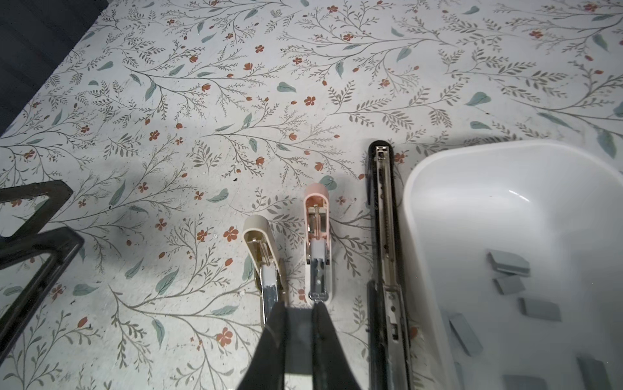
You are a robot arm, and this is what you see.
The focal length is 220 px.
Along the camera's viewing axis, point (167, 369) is 8.3 in out.
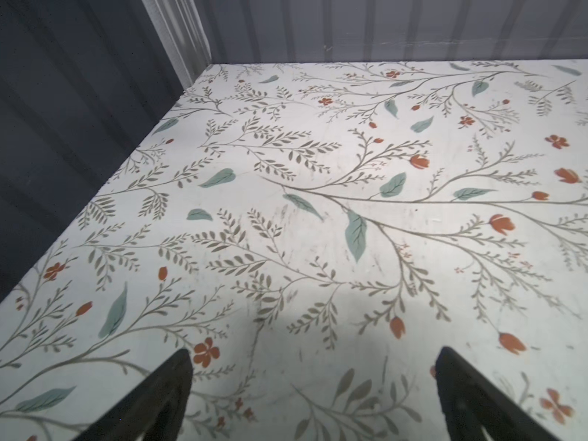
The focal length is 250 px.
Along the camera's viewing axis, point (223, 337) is 5.8 in out.
